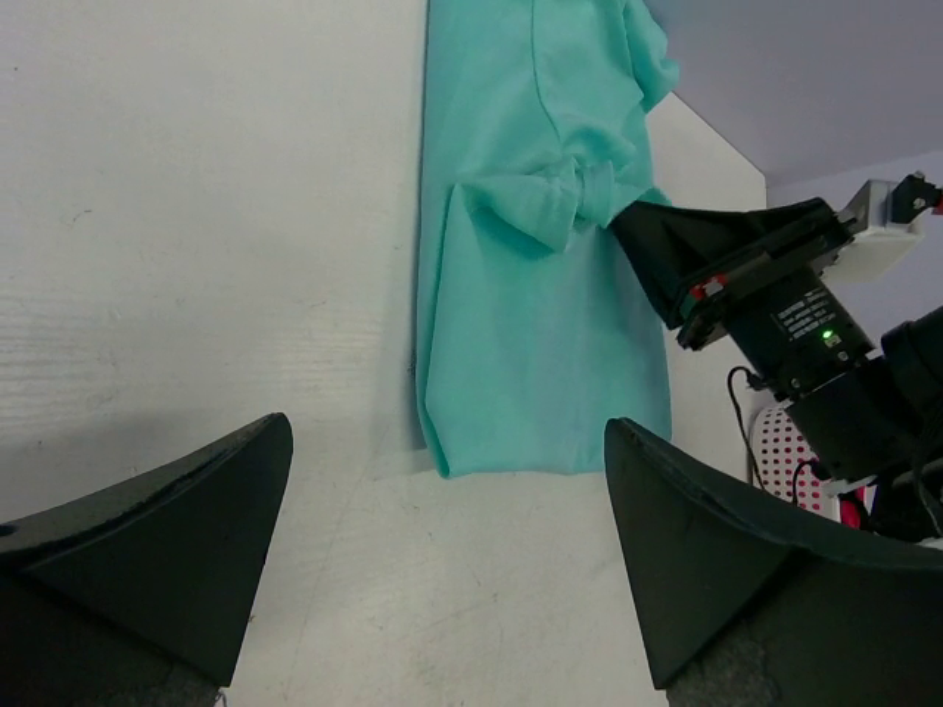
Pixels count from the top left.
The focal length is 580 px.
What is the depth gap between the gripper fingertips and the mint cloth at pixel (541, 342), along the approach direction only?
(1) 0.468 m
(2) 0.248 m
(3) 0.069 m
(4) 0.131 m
(4) 0.131 m
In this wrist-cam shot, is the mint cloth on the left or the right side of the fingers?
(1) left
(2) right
(2) right
